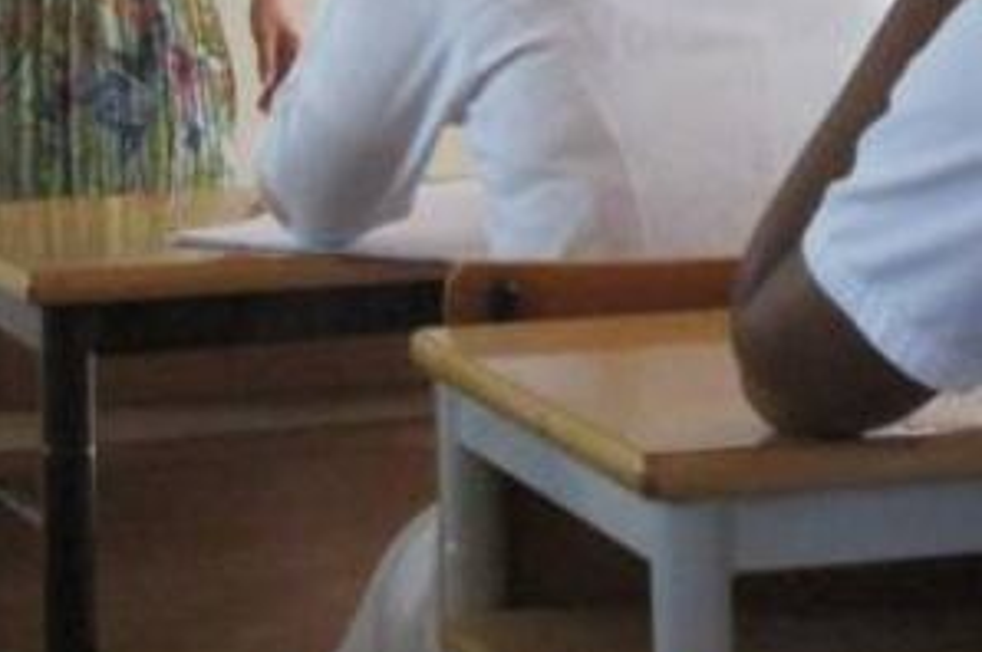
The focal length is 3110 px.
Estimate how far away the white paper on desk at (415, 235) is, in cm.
235.8
